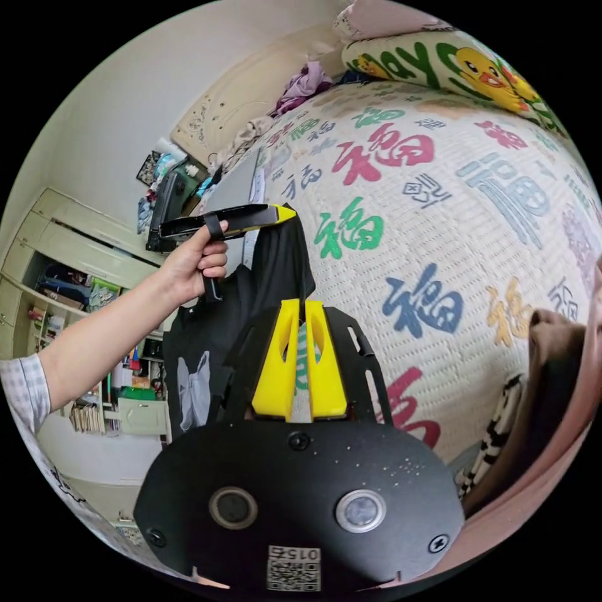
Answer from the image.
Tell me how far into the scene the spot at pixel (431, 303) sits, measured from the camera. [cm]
It's about 14.7 cm away.
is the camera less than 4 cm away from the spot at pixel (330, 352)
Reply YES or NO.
NO
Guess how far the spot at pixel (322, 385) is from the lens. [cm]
It's roughly 6.7 cm from the lens.
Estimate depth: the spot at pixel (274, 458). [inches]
Close to 1.6 in.
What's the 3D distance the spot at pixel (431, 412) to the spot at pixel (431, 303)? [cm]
~10.4 cm
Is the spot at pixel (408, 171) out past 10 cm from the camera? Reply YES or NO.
YES
